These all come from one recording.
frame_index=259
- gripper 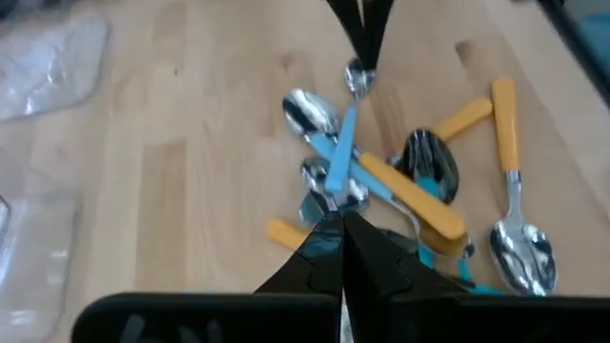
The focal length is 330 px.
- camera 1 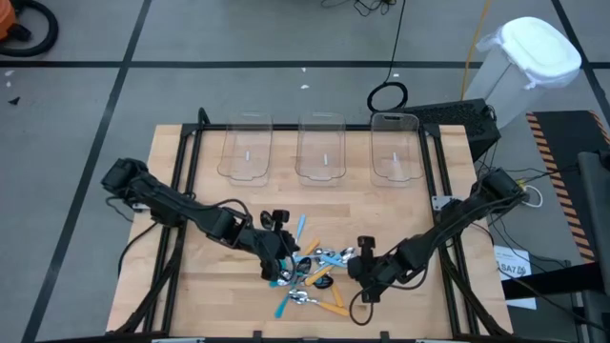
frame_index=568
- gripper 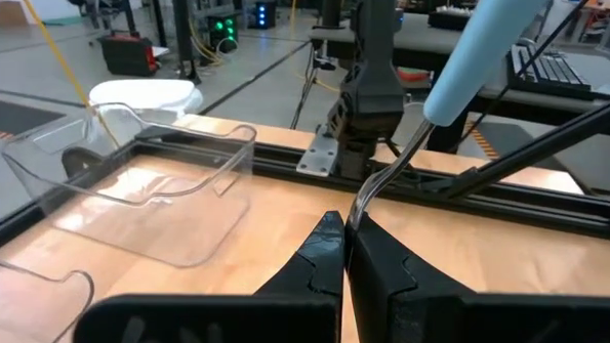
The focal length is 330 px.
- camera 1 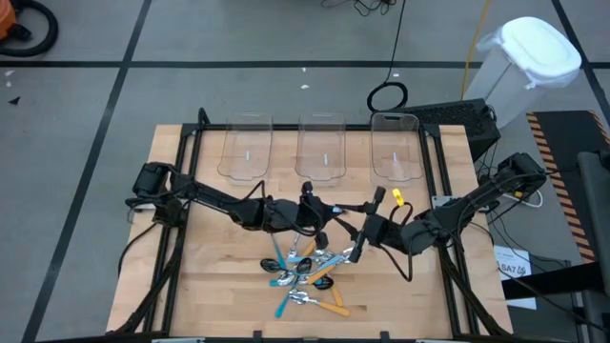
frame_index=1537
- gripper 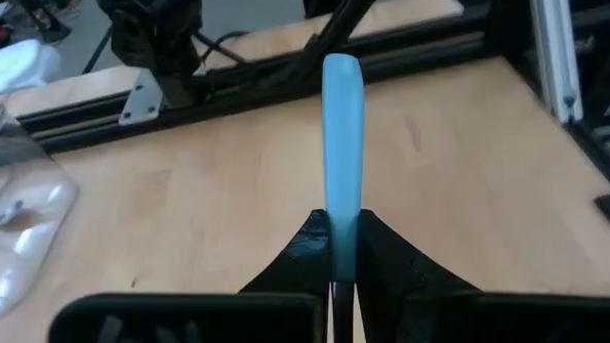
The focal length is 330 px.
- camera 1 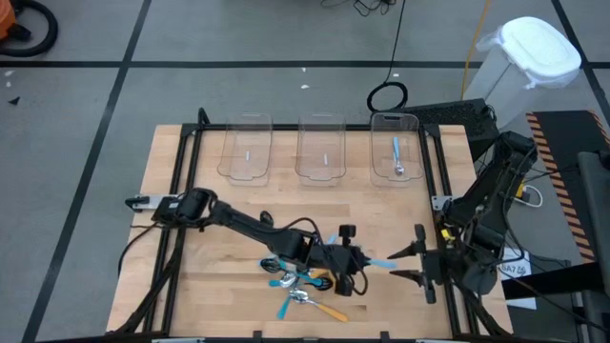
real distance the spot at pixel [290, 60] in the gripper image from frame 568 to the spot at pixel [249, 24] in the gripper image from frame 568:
56.8 inches
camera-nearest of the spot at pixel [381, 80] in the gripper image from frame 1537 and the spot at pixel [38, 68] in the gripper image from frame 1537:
the spot at pixel [381, 80] in the gripper image from frame 1537
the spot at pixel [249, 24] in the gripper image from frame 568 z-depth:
210.8 inches
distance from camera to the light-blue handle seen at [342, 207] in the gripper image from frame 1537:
4.0 inches
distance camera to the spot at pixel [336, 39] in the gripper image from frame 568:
33.0 inches
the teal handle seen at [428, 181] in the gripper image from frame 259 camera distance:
10.2 inches
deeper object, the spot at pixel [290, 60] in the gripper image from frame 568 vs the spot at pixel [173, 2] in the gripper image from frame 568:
the spot at pixel [290, 60] in the gripper image from frame 568
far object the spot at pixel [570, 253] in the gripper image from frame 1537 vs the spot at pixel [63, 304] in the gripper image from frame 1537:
the spot at pixel [63, 304] in the gripper image from frame 1537
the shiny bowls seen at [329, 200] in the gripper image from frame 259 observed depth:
10.2 inches
